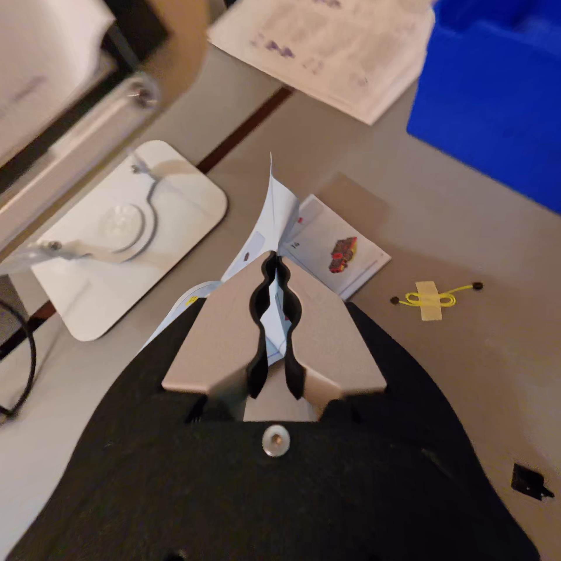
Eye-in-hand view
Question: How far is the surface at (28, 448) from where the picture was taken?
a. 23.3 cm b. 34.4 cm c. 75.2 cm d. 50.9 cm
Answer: a. 23.3 cm

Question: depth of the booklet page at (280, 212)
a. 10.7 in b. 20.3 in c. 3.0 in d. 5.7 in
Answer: d. 5.7 in

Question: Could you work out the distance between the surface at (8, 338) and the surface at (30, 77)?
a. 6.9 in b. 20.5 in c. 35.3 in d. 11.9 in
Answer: d. 11.9 in

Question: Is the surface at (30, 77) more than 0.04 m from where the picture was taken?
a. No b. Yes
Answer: b. Yes

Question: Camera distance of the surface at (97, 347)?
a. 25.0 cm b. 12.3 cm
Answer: a. 25.0 cm

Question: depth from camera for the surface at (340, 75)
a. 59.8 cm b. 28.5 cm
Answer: b. 28.5 cm

